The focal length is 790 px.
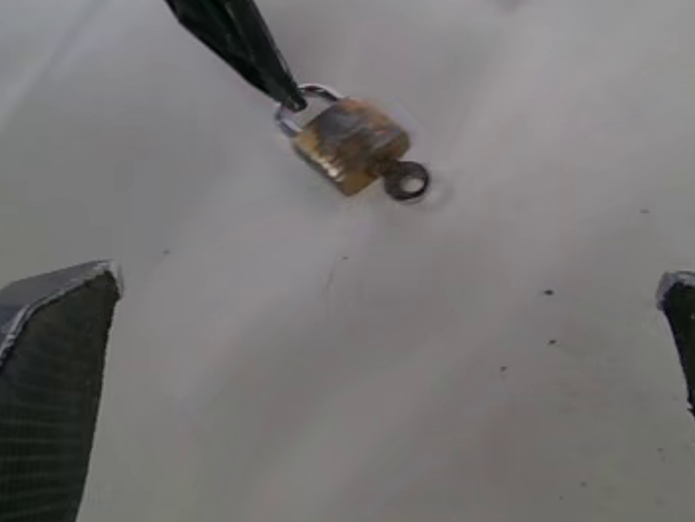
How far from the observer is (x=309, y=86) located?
0.231m

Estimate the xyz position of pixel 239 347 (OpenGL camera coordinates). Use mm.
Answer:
(-26, -21, -188)

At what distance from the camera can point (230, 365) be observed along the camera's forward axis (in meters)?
0.185

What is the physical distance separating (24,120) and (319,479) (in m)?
0.171

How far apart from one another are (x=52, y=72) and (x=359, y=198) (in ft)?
0.447

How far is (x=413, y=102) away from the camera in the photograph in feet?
0.722

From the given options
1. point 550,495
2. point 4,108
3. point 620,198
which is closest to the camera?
point 550,495

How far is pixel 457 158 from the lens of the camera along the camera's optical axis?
20.7cm

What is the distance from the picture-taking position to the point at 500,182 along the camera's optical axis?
0.655 feet

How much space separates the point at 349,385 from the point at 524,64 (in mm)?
104

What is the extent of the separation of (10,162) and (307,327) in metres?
0.129

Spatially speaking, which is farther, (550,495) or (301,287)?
(301,287)

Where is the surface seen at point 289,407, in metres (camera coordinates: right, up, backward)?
(-0.013, -0.033, -0.175)

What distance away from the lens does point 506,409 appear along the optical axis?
6.33 inches

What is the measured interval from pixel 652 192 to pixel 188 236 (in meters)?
0.117

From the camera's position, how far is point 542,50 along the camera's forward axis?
21.9 cm

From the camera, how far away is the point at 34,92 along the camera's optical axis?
268 millimetres

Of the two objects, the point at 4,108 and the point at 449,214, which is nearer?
the point at 449,214

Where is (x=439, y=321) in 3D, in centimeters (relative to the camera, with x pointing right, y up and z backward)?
(2.0, -1.4, -18.0)

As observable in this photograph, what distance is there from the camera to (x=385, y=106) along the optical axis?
0.221m

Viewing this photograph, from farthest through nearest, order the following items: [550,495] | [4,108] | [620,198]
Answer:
1. [4,108]
2. [620,198]
3. [550,495]

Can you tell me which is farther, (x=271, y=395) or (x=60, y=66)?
(x=60, y=66)

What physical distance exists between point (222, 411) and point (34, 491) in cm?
10.8
